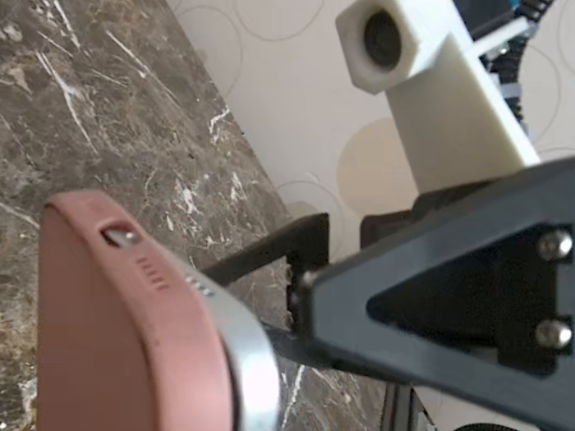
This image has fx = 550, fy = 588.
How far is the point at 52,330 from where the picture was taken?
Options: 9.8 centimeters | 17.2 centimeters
9.8 centimeters
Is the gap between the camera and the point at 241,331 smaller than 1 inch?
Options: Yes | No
No
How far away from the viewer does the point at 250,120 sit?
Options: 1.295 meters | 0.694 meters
0.694 meters
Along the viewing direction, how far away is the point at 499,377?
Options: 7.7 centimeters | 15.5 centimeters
15.5 centimeters
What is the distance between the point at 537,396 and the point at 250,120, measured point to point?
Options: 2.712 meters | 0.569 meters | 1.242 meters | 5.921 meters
0.569 meters
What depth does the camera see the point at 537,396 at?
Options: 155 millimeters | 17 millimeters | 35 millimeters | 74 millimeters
155 millimeters
